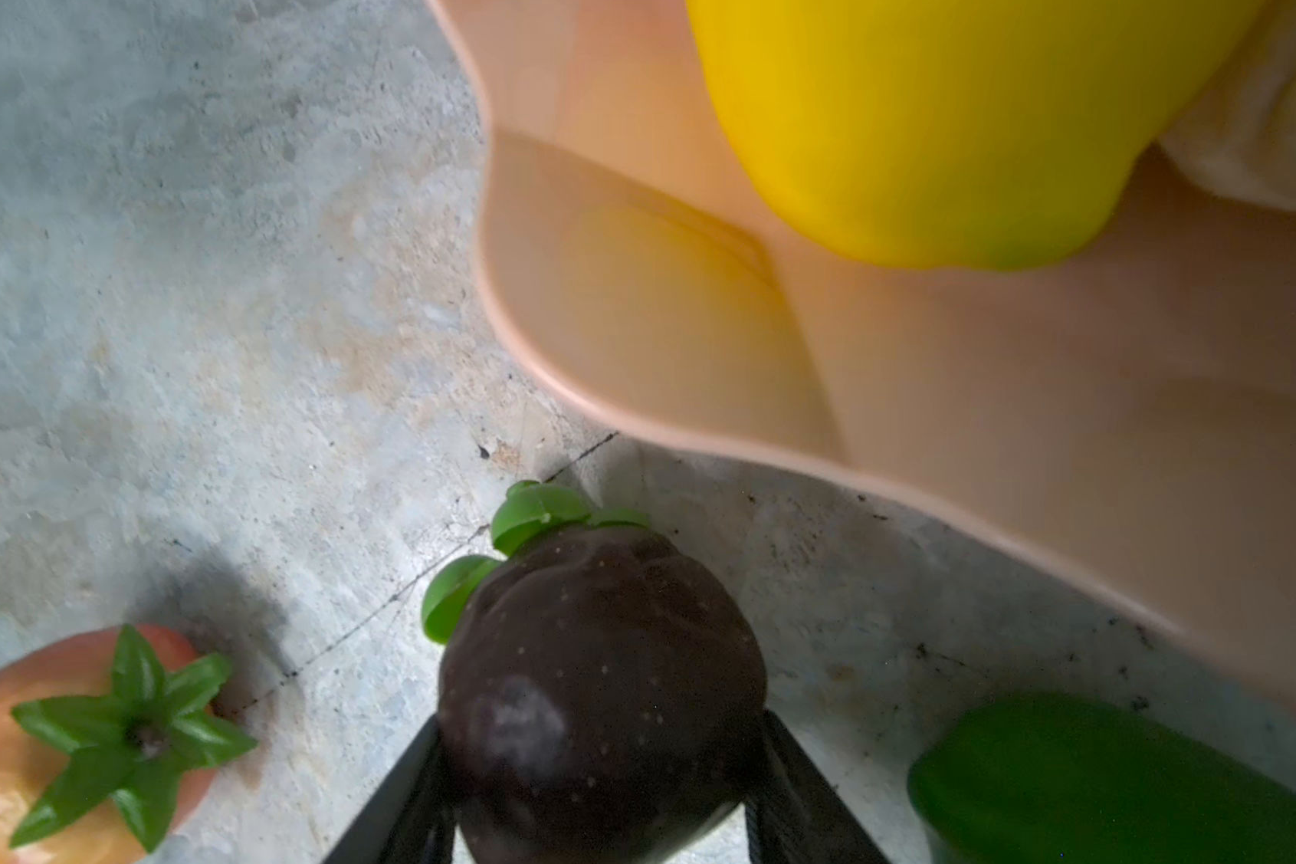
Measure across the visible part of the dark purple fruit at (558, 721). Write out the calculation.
True size ≈ 5.2 cm
Opposite edges: (451, 773), (749, 629)
Size in the image = √((749 − 451)² + (773 − 629)²) = 331 px
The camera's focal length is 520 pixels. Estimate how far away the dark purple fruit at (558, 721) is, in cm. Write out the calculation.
Depth = focal length × true size / size in the image = 520 × 5.2 / 331 = 8.2 cm
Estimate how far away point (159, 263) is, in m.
0.169
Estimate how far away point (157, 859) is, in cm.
16.7
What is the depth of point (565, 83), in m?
0.087
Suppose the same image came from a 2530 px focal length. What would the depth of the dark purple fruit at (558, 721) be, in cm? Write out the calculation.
Depth = focal length × true size / size in the image = 2530 × 5.2 / 331 = 39.7 cm
